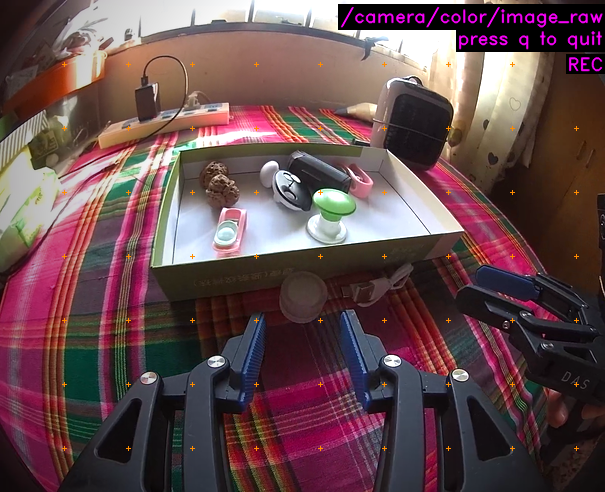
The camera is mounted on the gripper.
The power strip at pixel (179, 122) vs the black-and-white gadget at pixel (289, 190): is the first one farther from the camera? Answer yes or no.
yes

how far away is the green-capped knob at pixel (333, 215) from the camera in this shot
0.161 m

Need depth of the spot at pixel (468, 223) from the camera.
0.251 m

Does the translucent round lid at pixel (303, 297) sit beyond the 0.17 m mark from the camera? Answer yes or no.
no

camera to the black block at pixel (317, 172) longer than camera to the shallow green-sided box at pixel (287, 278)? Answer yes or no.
yes

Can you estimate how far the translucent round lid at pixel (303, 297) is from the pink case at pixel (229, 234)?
0.061 m

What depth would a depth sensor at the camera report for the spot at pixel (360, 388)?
0.073 m

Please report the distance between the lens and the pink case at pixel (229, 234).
0.143 m

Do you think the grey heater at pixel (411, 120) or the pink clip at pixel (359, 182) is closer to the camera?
the pink clip

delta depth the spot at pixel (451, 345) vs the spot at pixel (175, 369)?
0.033 m

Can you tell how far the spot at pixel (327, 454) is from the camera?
0.088 m

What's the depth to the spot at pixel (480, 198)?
0.322 m

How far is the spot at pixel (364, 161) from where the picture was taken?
0.260 m

